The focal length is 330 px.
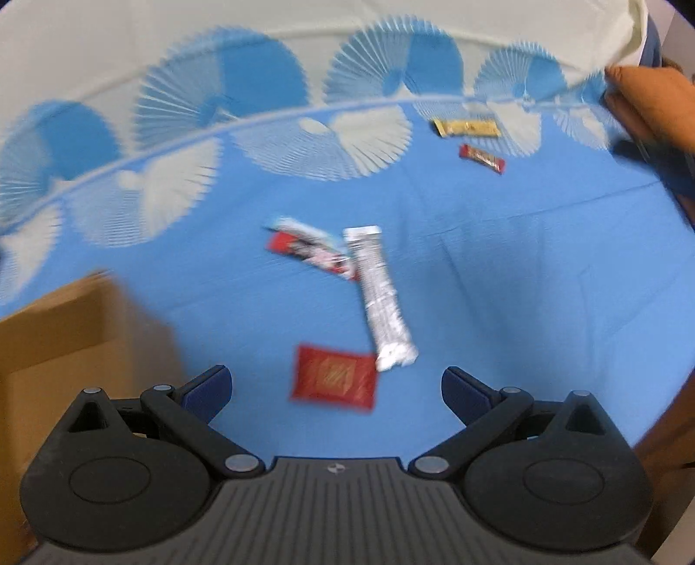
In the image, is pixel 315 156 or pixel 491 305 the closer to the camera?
pixel 491 305

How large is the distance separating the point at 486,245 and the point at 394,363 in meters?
0.186

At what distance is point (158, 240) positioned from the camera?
357 mm

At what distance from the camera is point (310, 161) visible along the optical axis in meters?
0.407

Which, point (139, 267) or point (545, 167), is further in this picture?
point (545, 167)

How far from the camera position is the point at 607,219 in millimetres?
393

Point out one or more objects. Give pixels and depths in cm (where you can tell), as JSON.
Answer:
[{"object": "flat red packet", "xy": [333, 377], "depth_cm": 29.1}, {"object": "small red candy", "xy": [482, 159], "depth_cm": 41.5}, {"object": "cardboard box", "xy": [57, 343]}, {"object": "gold bar", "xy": [467, 128], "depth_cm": 44.2}, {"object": "long silver stick pack", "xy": [380, 298], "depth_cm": 32.3}]

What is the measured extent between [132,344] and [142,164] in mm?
335

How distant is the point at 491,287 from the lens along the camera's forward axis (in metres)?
0.336

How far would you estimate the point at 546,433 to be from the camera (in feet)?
0.206

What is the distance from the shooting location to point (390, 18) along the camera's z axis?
0.357m

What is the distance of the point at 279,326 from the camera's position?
0.314 metres

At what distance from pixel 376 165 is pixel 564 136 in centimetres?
43.0

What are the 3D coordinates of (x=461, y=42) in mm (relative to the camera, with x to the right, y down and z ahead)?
(214, -429, 409)

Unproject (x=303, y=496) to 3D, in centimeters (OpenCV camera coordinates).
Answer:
(-0.6, 3.8, 5.0)

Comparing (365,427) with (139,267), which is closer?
(365,427)

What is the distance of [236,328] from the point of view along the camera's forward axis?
31.1 cm

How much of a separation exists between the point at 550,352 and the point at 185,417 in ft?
1.194
